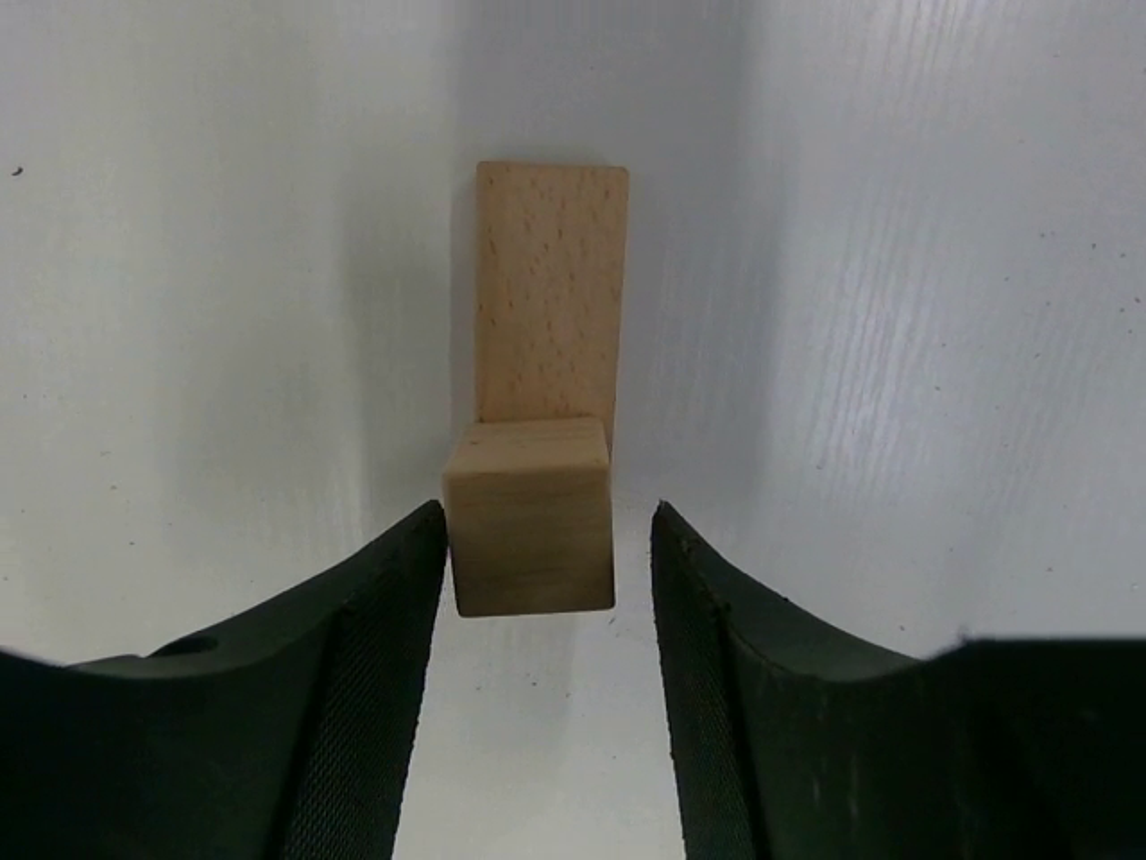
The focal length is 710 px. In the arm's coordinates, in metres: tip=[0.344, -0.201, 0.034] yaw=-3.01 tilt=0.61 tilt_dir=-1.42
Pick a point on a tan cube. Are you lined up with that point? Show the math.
Tan cube: pixel (523, 482)
Spot straight below the gripper: (544, 515)
Offset right in the image: about -0.002 m
Offset up in the image: about 0.015 m
Image right, in the arm's axes = (cos(yaw), sin(yaw)) = (cos(-3.01), sin(-3.01)) = (-0.991, -0.131)
Image up, in the arm's axes = (-sin(yaw), cos(yaw)) = (0.131, -0.991)
Move = offset right * image right + offset up * image up = -0.002 * (-0.991, -0.131) + 0.015 * (0.131, -0.991) = (0.004, -0.015) m
Goal = tip + move = (0.344, -0.201) + (0.004, -0.015) = (0.348, -0.216) m
Length of the move = sqrt(0.004^2 + (-0.015)^2) = 0.016 m
Lined up (within 0.02 m)? 0.016 < 0.02, so yes
